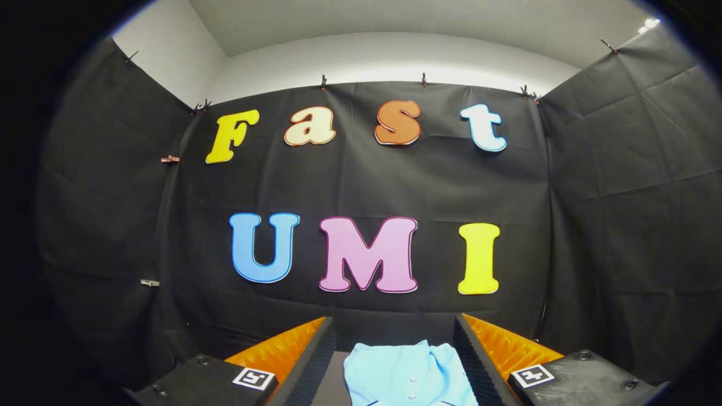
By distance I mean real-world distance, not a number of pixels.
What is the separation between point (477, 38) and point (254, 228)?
2497 mm

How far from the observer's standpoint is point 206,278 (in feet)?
2.933

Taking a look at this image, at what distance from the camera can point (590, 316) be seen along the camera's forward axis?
46.4cm

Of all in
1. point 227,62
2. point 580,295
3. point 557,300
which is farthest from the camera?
point 227,62

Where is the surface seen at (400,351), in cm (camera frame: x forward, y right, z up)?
(39.4, 6.6, -33.2)

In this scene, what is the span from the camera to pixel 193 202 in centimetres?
102.6

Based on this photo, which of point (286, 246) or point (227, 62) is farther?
point (227, 62)

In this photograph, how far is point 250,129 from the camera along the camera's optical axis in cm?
113.0

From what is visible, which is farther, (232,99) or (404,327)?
(232,99)

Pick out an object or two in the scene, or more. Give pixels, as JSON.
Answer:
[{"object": "light blue shirt", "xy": [410, 403]}, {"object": "square marker tag", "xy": [253, 379]}]

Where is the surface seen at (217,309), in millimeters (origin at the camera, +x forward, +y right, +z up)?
(844, -646, -505)

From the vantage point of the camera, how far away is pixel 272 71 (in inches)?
61.04

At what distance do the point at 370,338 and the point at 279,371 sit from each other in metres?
0.819

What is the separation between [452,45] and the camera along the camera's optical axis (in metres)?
1.542

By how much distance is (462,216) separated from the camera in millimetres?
857

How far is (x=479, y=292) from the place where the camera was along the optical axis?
752 millimetres

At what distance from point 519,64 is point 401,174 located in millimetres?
1741

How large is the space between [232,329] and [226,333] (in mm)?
48
